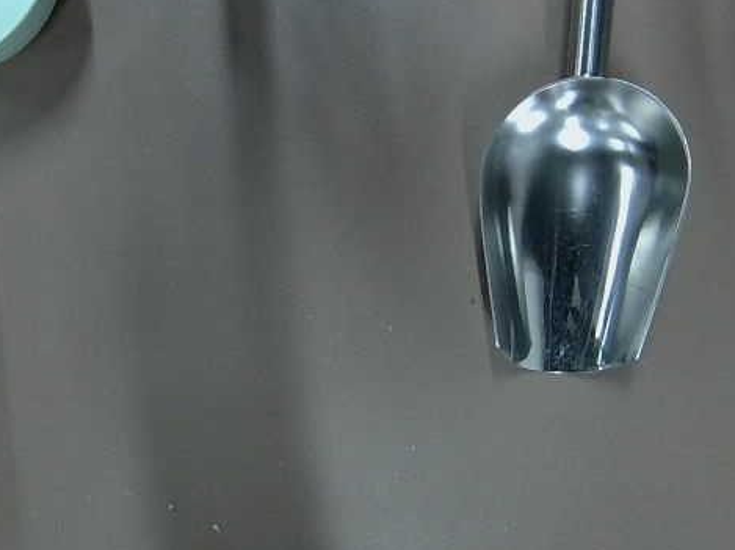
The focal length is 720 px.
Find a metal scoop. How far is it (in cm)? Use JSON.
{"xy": [585, 165], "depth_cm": 34.7}
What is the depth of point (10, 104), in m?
0.413
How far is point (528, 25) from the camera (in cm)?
38.8
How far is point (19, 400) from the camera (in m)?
0.400
